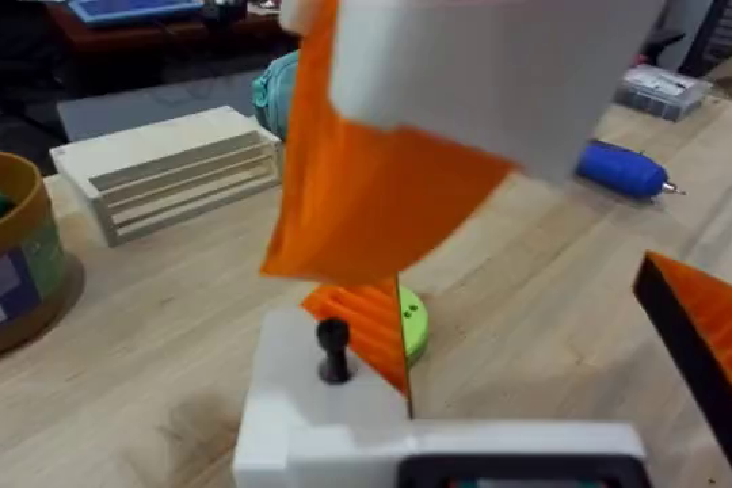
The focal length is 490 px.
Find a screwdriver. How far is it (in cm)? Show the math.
Location: (622, 166)
Edge pixels: (623, 194), (642, 154)
Size in pixels = √((642 - 623)² + (194 - 154)²) = 44 px
True size ≈ 4.7 cm
Distance from the camera = focal length × true size / size in pixels = 490 × 4.7 / 44 = 52.3 cm
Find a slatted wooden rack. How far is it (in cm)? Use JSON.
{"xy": [168, 171], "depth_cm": 47.4}
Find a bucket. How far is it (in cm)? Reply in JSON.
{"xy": [11, 271], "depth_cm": 31.6}
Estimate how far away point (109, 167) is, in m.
0.447
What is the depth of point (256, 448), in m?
0.099
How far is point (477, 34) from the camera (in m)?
0.062
